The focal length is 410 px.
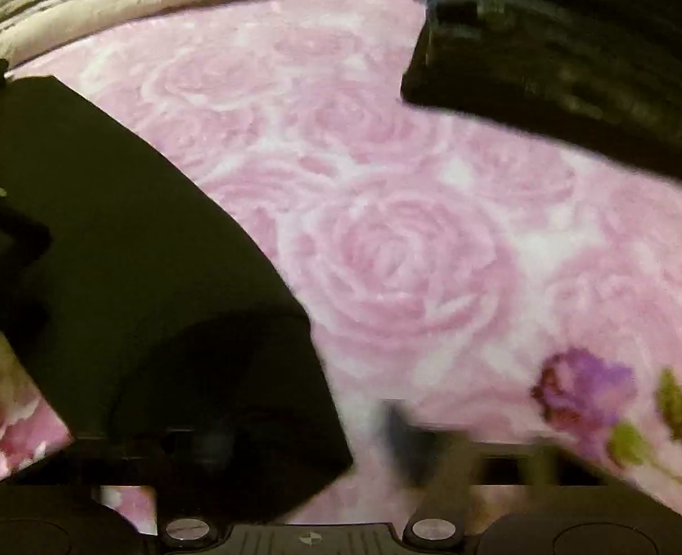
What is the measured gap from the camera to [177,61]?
37.6 centimetres

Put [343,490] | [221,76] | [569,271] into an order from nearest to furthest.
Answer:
[343,490] < [569,271] < [221,76]

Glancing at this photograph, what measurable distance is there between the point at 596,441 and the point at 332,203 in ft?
0.611

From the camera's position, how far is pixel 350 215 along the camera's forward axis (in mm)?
229

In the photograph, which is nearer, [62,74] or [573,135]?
[573,135]

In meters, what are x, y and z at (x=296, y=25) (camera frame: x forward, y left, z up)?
(0.415, 0.044, 0.291)

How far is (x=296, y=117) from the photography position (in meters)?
0.292

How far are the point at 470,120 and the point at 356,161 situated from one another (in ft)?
0.330

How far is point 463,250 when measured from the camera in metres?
0.213

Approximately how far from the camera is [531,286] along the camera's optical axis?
19.9cm

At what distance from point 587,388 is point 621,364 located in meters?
0.028

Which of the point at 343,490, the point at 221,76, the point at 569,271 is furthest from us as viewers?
the point at 221,76

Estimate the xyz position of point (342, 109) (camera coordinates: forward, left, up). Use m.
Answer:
(0.297, -0.003, 0.127)

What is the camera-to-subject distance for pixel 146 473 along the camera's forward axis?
6.9 cm

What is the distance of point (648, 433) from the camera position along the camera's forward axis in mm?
153

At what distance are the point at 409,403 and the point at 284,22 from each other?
17.59 inches

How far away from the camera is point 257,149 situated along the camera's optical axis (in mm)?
269

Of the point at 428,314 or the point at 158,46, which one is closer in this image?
the point at 428,314

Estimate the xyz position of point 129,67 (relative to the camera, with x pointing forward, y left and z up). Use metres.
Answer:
(0.385, 0.232, 0.245)

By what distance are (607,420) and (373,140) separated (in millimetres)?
218

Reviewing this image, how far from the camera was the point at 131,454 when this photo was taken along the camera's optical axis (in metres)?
0.075

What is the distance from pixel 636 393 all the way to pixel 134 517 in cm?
23.6

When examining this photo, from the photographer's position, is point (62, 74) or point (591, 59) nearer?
point (591, 59)
